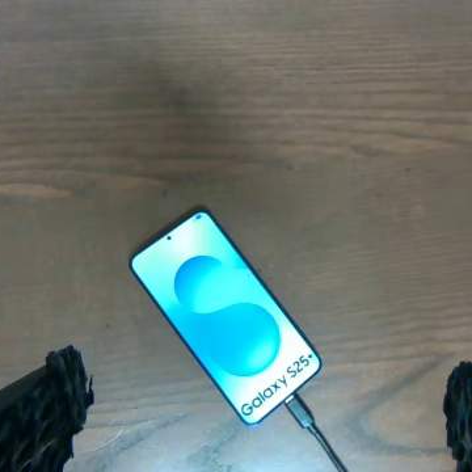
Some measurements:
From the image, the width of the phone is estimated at 7.5 centimeters.
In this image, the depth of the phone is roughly 32.0 centimeters.
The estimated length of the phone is 15.7 centimeters.
